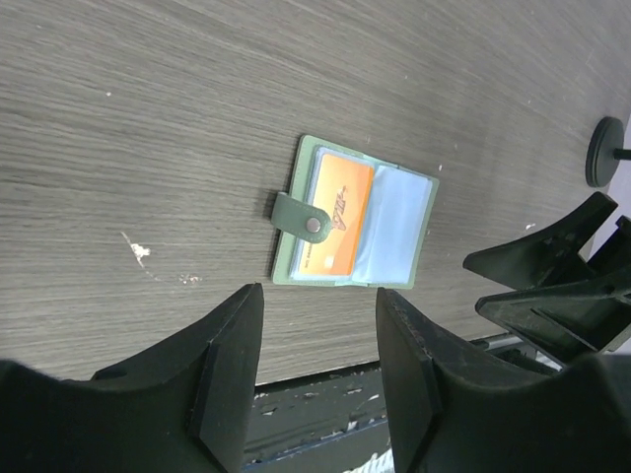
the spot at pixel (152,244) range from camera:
23.9 centimetres.
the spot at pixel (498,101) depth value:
43.1 centimetres.
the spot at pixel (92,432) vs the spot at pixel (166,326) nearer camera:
The spot at pixel (92,432).
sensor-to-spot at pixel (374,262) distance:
34.5 centimetres.
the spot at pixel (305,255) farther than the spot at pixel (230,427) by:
19.8 centimetres.
